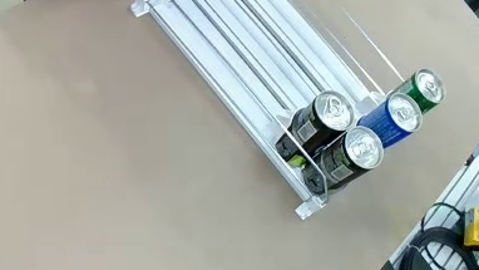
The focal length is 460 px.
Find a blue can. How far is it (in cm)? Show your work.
Position in the image: (395, 118)
Endpoints: (381, 104), (406, 136)
Apparent span = √((406 − 381)² + (136 − 104)²) = 41 px
Physical span ≈ 4.8 cm
Distance = focal length × physical span ÷ apparent span = 460 × 4.8 ÷ 41 = 53.9 cm
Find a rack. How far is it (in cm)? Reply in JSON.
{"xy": [260, 40], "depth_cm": 65.5}
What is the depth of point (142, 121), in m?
0.556
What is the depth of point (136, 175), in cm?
53.1
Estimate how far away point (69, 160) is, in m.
0.507
